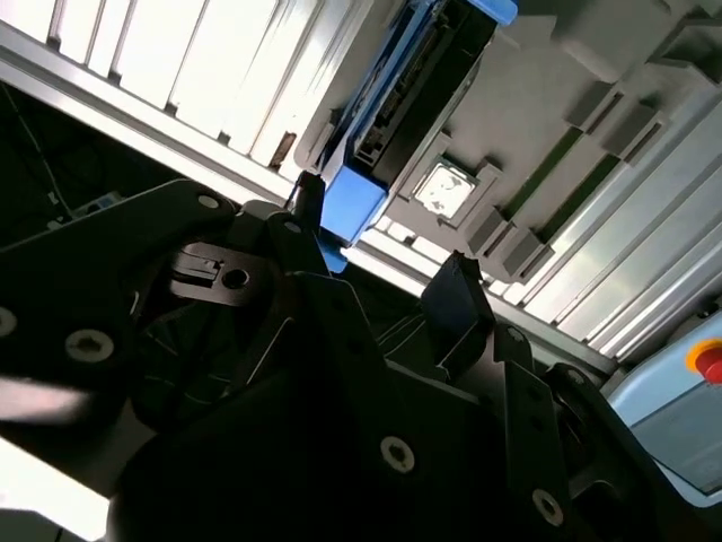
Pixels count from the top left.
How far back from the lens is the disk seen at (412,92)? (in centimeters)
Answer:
15.7
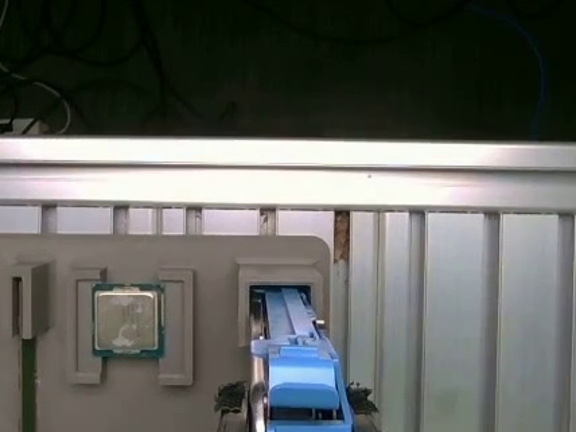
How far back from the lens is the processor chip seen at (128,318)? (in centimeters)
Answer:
26.5
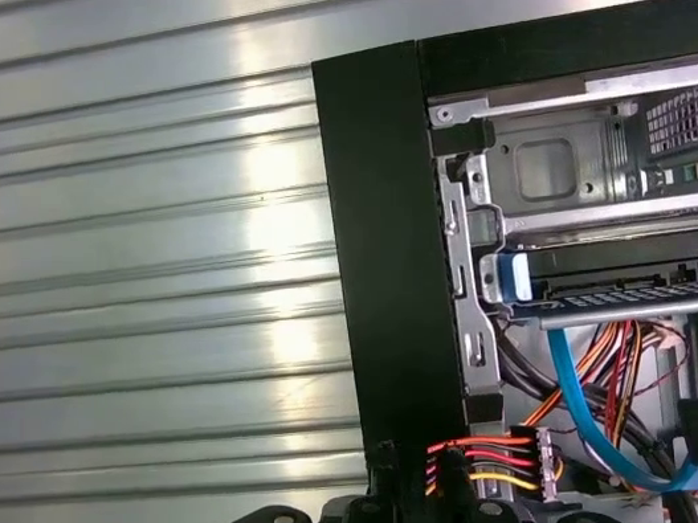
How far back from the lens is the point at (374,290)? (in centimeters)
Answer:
17.7
